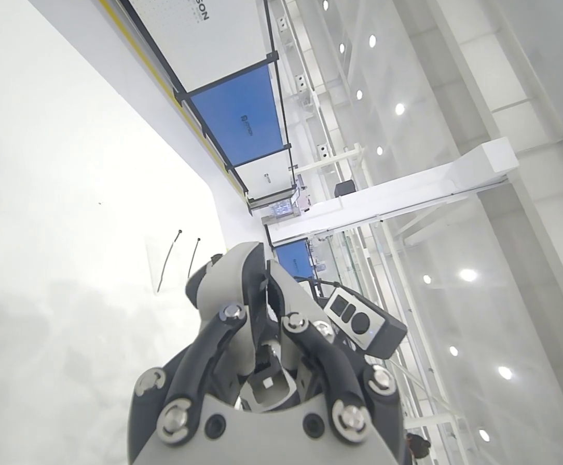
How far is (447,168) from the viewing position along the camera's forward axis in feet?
9.886

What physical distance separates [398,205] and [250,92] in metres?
2.224

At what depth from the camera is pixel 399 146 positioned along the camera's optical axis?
4.146 m

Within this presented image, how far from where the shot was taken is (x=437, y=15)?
2.919 meters

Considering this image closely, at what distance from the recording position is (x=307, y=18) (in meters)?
5.336

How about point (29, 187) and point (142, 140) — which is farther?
point (142, 140)

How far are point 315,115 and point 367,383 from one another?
5903 mm

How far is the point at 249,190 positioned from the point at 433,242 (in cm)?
312.1

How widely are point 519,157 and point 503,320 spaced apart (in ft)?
6.420

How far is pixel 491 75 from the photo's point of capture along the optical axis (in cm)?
262.0

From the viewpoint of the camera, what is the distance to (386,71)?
4.094 m

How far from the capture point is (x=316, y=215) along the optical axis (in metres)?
3.706

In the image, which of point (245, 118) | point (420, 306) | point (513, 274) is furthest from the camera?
point (420, 306)

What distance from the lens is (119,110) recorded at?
0.359 m

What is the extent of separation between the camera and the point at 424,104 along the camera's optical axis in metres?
3.507

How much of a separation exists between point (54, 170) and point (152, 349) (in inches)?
8.93

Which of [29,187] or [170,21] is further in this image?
[170,21]

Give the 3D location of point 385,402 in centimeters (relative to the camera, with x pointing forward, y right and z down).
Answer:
(6.4, 3.0, 4.9)

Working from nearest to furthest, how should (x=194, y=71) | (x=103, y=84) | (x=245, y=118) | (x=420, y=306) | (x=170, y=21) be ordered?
(x=103, y=84), (x=170, y=21), (x=194, y=71), (x=245, y=118), (x=420, y=306)

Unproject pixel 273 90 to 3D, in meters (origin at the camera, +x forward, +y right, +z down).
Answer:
(2.269, -0.078, -1.273)

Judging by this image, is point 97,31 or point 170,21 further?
point 170,21

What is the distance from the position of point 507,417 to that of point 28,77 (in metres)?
5.078

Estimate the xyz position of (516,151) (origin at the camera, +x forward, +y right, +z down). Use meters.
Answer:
(2.460, 2.272, -0.782)
